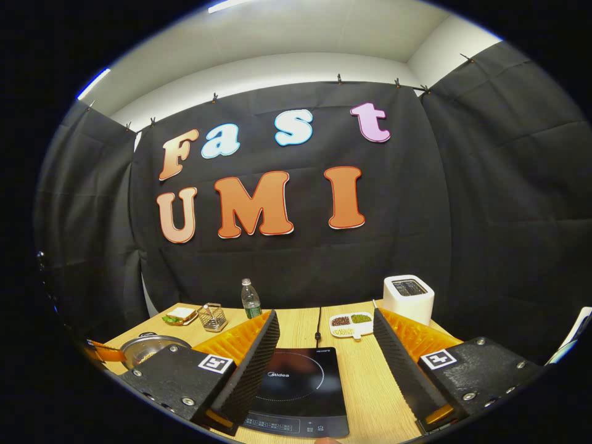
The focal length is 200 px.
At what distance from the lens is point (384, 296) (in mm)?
581

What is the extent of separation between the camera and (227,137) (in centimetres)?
93.1

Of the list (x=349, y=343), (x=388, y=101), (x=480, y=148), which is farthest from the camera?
(x=388, y=101)

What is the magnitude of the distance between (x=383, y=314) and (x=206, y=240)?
0.956 metres

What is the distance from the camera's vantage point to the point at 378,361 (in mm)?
351

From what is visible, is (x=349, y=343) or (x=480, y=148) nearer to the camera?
(x=349, y=343)

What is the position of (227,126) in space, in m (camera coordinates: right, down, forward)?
(-0.397, -0.591, 0.929)

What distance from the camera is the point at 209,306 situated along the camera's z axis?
2.165 ft

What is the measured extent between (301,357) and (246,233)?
2.139 feet

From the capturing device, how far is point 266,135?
0.921 meters

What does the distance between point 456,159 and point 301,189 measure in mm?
828

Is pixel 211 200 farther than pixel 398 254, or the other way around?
pixel 211 200

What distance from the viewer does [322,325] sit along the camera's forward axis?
614mm

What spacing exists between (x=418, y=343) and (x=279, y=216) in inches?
32.71

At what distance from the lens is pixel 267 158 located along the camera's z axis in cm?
91.1

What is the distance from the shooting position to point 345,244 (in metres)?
0.856

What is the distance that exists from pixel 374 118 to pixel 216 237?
1.083 meters

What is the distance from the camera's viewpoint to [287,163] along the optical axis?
900mm

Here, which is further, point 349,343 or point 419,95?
point 419,95

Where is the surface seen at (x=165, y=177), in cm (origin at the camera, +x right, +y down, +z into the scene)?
(-75.1, -28.6, 91.8)

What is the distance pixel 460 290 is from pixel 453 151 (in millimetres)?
821

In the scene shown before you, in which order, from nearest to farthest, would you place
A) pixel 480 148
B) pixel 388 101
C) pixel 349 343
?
pixel 349 343, pixel 480 148, pixel 388 101

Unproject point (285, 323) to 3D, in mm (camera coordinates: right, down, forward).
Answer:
(-54, 443, 674)
